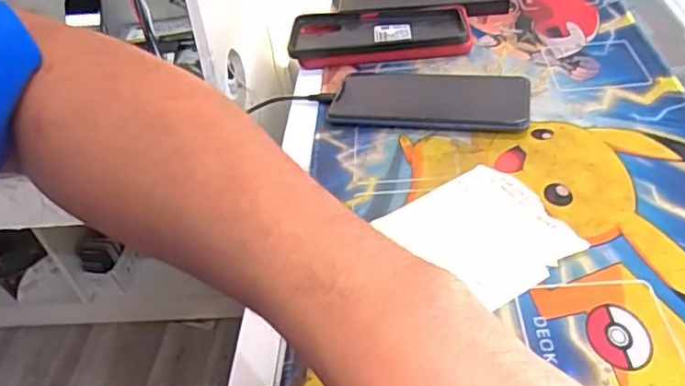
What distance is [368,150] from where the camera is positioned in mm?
449

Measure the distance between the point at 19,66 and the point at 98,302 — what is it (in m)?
1.57

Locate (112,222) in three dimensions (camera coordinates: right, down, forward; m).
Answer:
(-0.097, 0.012, 0.250)

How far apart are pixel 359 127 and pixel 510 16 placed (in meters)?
0.23

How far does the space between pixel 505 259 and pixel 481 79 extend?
19.4 centimetres

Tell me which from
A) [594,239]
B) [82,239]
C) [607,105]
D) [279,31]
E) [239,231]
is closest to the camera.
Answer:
[239,231]

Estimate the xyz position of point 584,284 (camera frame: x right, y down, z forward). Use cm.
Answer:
(14.1, 5.3, 33.1)

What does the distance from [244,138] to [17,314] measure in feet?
5.65

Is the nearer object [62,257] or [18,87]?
[18,87]

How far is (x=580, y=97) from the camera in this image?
0.46 meters

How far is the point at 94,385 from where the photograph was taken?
5.119ft

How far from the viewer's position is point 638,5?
40.78 inches

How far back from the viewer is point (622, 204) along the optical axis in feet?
1.21

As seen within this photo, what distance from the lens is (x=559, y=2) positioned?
585 mm

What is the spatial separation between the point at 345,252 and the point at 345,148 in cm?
27.4

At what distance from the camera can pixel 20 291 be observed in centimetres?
163.9

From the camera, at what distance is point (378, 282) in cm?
17.9

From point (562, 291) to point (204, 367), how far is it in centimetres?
135.8

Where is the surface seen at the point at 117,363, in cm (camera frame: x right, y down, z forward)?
(-61.0, 46.3, 160.4)

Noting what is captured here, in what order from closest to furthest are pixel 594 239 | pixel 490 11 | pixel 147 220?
1. pixel 147 220
2. pixel 594 239
3. pixel 490 11

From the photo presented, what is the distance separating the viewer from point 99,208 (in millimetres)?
248

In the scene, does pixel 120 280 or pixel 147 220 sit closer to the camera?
pixel 147 220

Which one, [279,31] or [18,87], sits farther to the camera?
[279,31]
